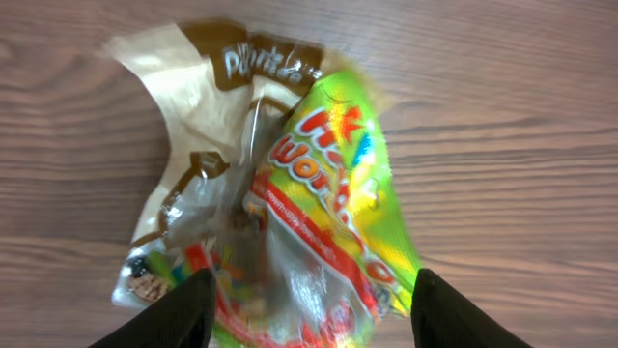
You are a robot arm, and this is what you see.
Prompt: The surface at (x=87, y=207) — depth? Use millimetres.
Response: That's 214 millimetres.

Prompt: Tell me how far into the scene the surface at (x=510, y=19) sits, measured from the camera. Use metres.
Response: Approximately 0.224 metres.

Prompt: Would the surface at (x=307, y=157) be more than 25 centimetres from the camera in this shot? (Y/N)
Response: N

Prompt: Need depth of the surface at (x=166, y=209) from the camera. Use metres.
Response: About 0.209 metres from the camera.

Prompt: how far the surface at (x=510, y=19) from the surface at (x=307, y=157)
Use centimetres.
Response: About 19.4 centimetres.

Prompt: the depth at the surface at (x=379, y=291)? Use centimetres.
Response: 15.4 centimetres or so.

